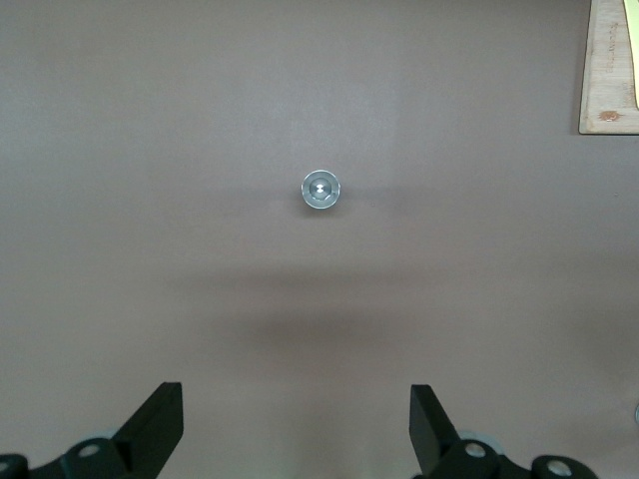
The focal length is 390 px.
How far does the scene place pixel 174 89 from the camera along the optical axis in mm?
559

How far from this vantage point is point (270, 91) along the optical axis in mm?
563

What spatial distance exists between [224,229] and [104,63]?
0.953ft

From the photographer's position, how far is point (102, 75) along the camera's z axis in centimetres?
55.4

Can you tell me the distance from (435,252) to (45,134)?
0.617 meters

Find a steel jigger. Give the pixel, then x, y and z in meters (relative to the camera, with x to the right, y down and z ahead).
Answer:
(321, 191), at (-0.001, -0.079, 0.582)

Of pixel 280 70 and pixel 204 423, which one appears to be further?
pixel 204 423

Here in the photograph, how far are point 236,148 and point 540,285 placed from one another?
531mm

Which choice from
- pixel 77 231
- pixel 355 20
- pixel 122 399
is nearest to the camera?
pixel 355 20

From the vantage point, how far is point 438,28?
1.812 feet

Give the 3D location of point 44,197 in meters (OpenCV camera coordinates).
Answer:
(-0.424, -0.071, 0.583)

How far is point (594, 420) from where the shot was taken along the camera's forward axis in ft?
2.211

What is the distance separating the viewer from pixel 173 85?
1.833 feet

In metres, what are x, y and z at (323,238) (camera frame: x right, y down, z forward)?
(0.002, -0.009, 0.604)

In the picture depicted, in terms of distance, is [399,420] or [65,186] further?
[399,420]

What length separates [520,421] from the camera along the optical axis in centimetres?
67.1

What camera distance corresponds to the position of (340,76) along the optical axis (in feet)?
1.842

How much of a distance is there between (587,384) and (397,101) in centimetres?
57.8
